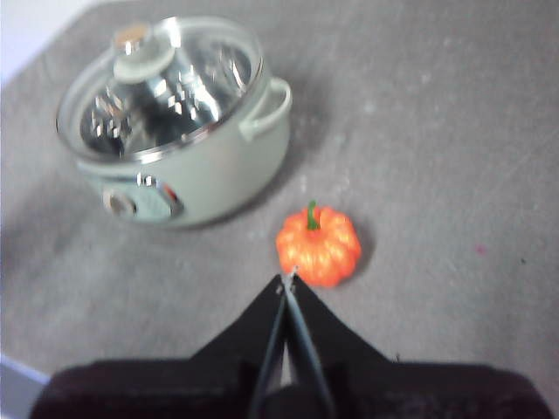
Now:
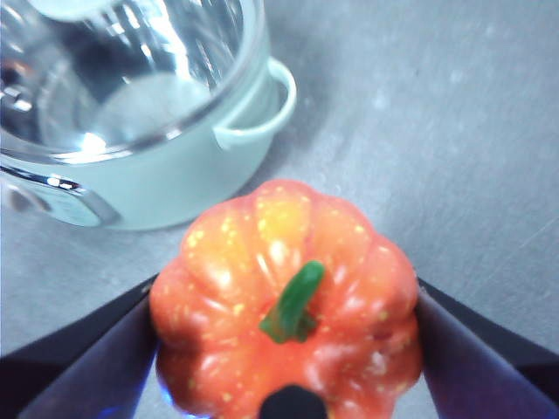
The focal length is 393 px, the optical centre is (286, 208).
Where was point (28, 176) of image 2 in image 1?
[124, 178]
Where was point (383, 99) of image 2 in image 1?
[371, 105]
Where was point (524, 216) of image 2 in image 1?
[503, 156]
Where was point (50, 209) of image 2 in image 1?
[136, 210]
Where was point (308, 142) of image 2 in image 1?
[318, 147]
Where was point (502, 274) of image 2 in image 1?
[494, 201]
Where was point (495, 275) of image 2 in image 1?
[488, 202]
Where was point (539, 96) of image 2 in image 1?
[497, 73]
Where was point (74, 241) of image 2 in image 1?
[155, 249]
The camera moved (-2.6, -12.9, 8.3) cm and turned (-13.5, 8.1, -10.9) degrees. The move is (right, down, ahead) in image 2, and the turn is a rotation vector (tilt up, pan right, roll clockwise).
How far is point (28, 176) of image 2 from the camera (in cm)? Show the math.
Same point in image 1: (124, 178)
Lens distortion: small
Without the rotation = (124, 178) rotated by (13.5, -8.1, 10.9) degrees = (62, 35)
Parallax in y = 35 − 176 = -141 px
Pixels from centre = 35 − 208 = -173 px
Depth = (focal length × move down − pixels from centre × move ahead) / parallax = (393 × (-12.9) − (-173) × 8.3) / (-141) = (-5069.7 − (-1435.9)) / (-141) = -3633.8 / (-141) = 25.8 cm
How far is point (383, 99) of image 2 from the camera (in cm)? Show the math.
Same point in image 1: (371, 105)
Lens distortion: small
Without the rotation = (371, 105) rotated by (13.5, -8.1, 10.9) degrees = (347, 17)
Parallax in y = 17 − 99 = -82 px
Pixels from centre = 17 − 208 = -191 px
Depth = (focal length × move down − pixels from centre × move ahead) / parallax = (393 × (-12.9) − (-191) × 8.3) / (-82) = (-5069.7 − (-1585.3)) / (-82) = -3484.4 / (-82) = 42.5 cm
